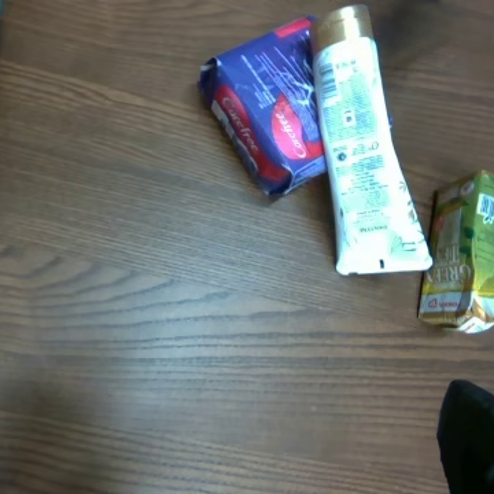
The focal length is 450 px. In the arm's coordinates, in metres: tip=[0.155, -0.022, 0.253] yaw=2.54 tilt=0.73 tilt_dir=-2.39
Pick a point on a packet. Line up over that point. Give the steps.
Packet: at (475, 212)
Going straight down, the gripper lands at: (128, 373)
Offset right in the image: about 0.279 m
Offset up in the image: about 0.134 m
Image right, in the arm's axes = (cos(yaw), sin(yaw)) = (cos(2.54), sin(2.54)) = (-0.824, 0.566)
Image up, in the arm's axes = (-sin(yaw), cos(yaw)) = (-0.566, -0.824)
Move = offset right * image right + offset up * image up = 0.279 * (-0.824, 0.566) + 0.134 * (-0.566, -0.824) = (-0.306, 0.047) m
Goal = tip + move = (0.155, -0.022) + (-0.306, 0.047) = (-0.151, 0.025) m
Length of the move = sqrt((-0.306)^2 + 0.047^2) = 0.310 m
Lined up before the move (within 0.02 m)? 0.310 >= 0.02, so no
